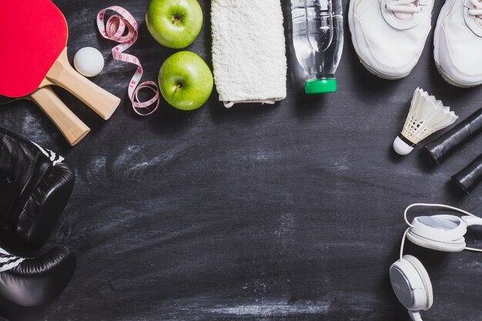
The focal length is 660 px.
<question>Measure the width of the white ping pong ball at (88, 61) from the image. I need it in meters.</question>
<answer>Around 0.040 meters across.</answer>
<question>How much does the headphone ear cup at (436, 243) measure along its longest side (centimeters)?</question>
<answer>It's 7.5 centimeters long.</answer>
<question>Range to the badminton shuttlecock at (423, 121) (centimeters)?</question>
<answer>88.7 centimeters.</answer>
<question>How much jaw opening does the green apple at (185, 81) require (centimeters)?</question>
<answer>I'd say 7.5 centimeters.</answer>
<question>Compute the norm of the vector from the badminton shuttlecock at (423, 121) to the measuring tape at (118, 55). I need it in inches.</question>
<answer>16.4 inches</answer>
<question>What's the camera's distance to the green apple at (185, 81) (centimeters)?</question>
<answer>Around 85.1 centimeters.</answer>
